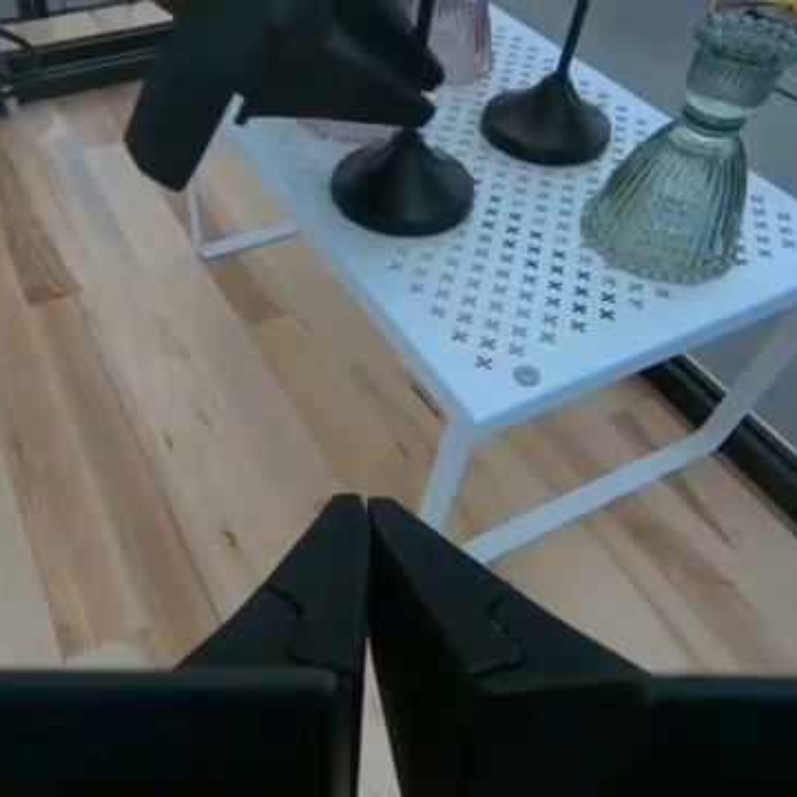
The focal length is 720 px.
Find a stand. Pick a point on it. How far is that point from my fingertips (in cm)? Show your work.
Where the fingertips would meet: pixel (369, 526), depth ≈ 10.9 cm
Stand: pixel (401, 187), depth ≈ 33.0 cm
Forward = object depth - fingertip depth = 33.0 - 10.9 = 22.1 cm
Right of the fingertips ≈ 3.6 cm
Down from the fingertips ≈ -11.8 cm
Straight-line distance = √(forward² + right² + down²) = √(22.1² + 3.6² + (-11.8)²) = 25.3 cm
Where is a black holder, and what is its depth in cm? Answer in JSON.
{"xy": [541, 122], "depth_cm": 37.5}
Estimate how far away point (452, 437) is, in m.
0.283
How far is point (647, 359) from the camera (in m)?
0.295
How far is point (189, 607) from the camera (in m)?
0.379
